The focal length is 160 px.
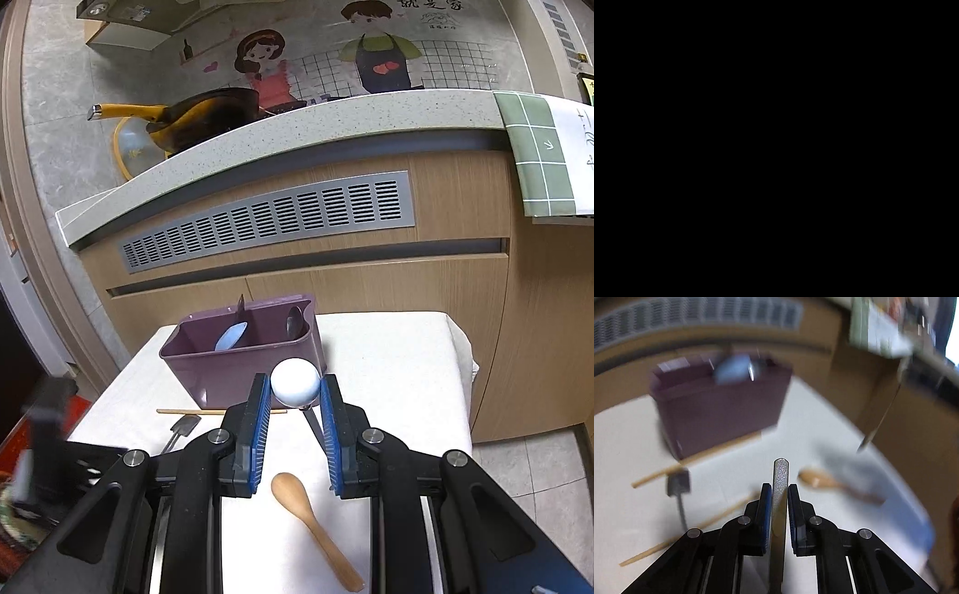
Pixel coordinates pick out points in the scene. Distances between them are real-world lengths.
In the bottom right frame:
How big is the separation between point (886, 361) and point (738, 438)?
80.5cm

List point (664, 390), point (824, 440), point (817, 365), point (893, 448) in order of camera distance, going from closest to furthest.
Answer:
1. point (664, 390)
2. point (824, 440)
3. point (817, 365)
4. point (893, 448)

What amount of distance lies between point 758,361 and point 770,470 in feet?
0.581

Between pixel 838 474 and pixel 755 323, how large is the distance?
355 millimetres

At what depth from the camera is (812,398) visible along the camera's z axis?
0.392m

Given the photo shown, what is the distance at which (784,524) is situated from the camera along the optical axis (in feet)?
0.358

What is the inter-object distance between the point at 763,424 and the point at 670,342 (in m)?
0.266

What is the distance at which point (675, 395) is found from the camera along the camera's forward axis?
13.0cm

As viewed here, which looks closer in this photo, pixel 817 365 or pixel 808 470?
pixel 808 470

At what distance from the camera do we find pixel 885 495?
224mm

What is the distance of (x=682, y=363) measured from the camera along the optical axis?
176 mm

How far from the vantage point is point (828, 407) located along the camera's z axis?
0.380 metres

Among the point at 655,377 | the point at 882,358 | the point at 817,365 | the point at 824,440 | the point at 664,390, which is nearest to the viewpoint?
the point at 655,377

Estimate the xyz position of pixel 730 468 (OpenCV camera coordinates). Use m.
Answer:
(-0.061, 0.031, 0.209)

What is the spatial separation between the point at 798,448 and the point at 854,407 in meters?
0.637

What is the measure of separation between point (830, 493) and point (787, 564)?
112mm

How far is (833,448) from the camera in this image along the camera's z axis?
0.279 m

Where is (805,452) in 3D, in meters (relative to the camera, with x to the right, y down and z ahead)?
(0.047, 0.010, 0.258)

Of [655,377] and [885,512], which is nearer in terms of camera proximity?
[655,377]

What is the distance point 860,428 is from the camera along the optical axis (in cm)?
85.7

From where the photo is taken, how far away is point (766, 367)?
0.818 ft

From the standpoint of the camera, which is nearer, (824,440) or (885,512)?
(885,512)

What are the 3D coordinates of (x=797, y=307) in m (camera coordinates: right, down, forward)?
(0.050, -0.342, 0.297)
